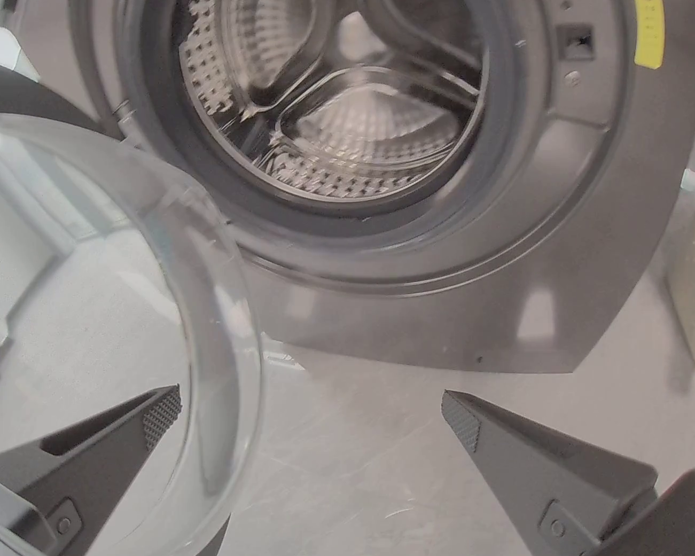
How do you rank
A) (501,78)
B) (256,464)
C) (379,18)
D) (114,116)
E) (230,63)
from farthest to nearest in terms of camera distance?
(256,464), (230,63), (379,18), (114,116), (501,78)

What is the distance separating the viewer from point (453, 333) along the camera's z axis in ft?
1.225

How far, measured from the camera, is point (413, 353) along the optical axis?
0.461m

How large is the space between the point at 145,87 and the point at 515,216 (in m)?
0.351

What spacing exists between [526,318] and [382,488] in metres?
0.337

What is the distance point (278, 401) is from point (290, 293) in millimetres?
287

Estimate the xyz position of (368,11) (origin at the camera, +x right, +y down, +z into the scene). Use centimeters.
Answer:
(4.5, -37.7, 29.7)

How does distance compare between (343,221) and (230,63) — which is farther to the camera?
(230,63)

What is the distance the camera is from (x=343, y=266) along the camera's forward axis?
12.88 inches

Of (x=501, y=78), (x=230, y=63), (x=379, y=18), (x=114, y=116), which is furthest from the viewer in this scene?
(x=230, y=63)

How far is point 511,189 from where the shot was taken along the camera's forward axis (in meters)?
0.195

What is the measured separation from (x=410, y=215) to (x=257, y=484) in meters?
0.538

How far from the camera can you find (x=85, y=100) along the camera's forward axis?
197 millimetres

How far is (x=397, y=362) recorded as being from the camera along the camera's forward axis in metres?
0.516

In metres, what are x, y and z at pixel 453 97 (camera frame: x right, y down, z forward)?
(0.177, -0.280, 0.382)

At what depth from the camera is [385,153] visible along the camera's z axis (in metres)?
0.449

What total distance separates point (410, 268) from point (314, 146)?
33.4 cm

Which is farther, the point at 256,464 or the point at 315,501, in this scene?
the point at 256,464

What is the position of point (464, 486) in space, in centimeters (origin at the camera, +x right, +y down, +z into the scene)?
(18.7, 31.7, 36.3)

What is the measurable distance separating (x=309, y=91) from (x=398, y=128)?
175 mm

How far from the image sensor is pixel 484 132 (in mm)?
168

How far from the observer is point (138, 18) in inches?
4.99
